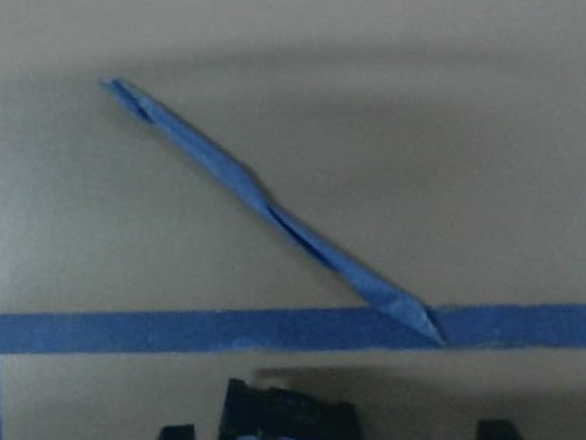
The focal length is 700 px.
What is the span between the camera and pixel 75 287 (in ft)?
0.558

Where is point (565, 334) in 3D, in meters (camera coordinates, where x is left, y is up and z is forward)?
(-0.060, -0.025, 0.157)

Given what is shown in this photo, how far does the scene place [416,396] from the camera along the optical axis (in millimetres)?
161

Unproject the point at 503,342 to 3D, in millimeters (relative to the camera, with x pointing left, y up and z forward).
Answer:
(-47, -27, 158)

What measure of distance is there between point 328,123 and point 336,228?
0.079 feet

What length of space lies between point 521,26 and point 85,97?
0.102 m

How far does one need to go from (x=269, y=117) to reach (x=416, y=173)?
1.42 inches

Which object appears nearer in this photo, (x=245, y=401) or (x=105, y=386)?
(x=245, y=401)

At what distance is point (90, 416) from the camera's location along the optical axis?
17.1 cm

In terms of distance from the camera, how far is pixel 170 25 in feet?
0.542

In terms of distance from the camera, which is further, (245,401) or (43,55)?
(43,55)

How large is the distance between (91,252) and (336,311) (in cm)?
6.0

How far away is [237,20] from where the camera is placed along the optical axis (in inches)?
6.43

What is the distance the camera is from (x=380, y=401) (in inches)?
6.39

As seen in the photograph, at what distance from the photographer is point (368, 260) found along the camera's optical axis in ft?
0.530

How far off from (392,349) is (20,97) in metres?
0.108

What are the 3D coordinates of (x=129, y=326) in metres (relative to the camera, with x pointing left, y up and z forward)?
(0.039, -0.026, 0.169)

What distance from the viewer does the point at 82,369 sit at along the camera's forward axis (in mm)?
170

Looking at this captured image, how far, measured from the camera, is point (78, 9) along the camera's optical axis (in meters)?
0.168

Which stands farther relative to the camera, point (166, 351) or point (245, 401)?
point (166, 351)
